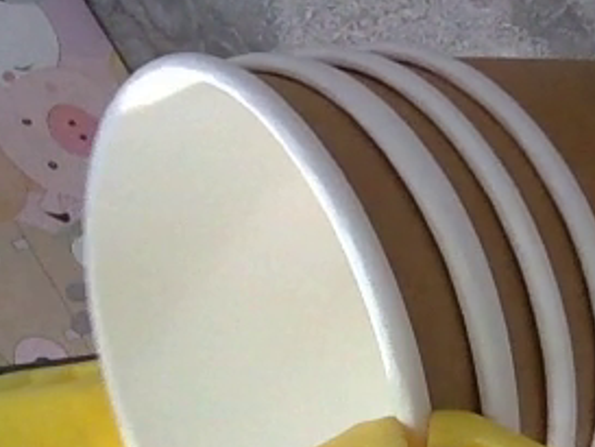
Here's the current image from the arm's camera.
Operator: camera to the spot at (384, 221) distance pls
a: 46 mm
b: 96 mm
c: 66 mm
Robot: b
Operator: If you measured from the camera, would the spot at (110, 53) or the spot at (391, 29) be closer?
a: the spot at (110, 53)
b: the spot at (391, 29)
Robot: b
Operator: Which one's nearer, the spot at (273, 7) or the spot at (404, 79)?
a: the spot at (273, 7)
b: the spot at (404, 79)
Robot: b
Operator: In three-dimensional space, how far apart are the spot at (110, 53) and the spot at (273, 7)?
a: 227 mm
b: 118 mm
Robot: b
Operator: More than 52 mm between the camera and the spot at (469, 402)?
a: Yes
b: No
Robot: a
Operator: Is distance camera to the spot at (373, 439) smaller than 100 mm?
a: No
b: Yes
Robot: b
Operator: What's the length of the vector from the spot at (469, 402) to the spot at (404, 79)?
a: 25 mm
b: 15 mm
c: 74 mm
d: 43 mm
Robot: d
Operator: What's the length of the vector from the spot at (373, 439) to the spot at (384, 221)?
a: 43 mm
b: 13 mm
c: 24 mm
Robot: c
